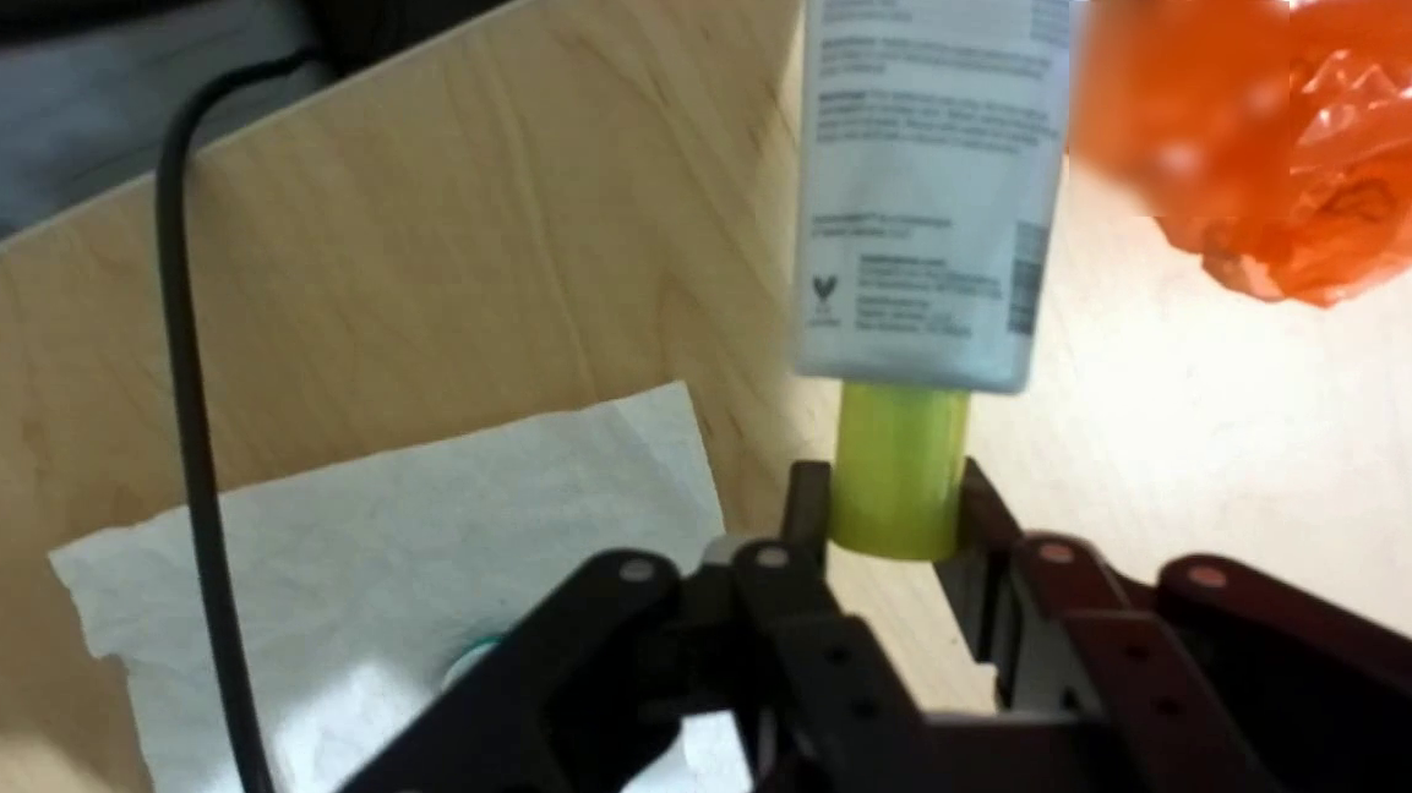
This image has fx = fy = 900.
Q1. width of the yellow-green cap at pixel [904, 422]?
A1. about 2.2 cm

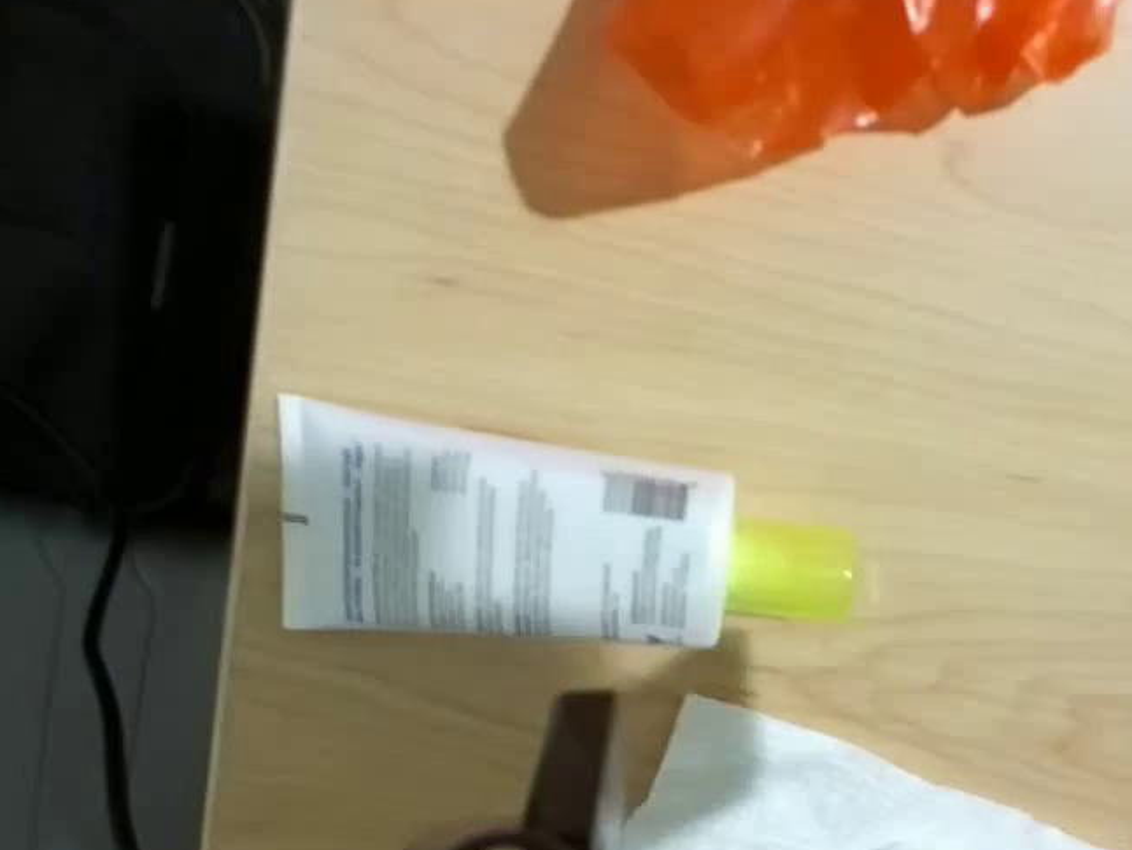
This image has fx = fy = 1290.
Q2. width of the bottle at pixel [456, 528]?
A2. about 4.2 cm

